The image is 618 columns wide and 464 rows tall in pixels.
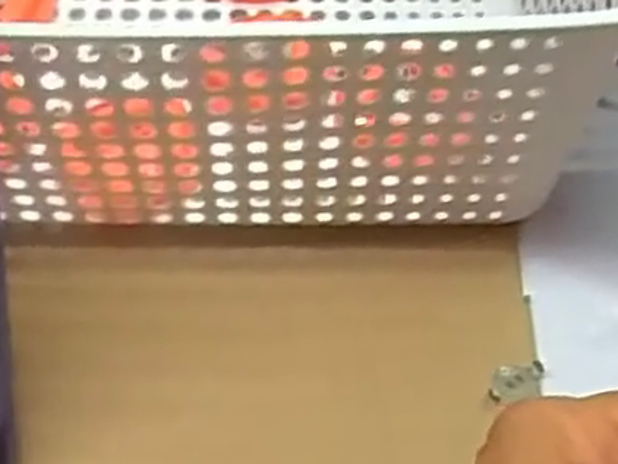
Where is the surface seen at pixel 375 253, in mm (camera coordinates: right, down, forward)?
(27, 9, 405)

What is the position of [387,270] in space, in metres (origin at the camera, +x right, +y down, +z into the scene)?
(0.031, 0.015, 0.400)

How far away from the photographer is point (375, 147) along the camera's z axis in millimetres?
358

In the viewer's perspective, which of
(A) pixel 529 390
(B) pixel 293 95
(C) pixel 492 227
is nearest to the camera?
(B) pixel 293 95

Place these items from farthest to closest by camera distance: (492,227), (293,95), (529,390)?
(492,227) → (529,390) → (293,95)

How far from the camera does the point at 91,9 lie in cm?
47.8

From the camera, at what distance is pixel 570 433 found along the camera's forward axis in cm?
28.5

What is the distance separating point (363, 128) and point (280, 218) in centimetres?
6.3

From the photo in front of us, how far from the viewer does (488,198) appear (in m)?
0.39

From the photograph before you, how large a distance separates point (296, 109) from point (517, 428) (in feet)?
0.40

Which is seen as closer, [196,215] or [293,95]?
[293,95]

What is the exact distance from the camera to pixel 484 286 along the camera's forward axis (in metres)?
0.40

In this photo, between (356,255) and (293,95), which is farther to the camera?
(356,255)

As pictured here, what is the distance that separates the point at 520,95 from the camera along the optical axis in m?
0.33

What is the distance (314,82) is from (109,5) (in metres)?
0.20

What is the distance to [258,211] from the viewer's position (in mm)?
390

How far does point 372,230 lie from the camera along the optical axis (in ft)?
1.32

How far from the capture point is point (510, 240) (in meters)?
0.41

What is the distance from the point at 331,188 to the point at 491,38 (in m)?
0.09

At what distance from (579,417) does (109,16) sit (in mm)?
299

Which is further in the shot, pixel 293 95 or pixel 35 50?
pixel 35 50

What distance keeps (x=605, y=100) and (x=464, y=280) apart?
12.7 centimetres

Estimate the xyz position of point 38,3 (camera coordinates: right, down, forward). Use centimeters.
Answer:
(-13.0, -11.0, 47.3)
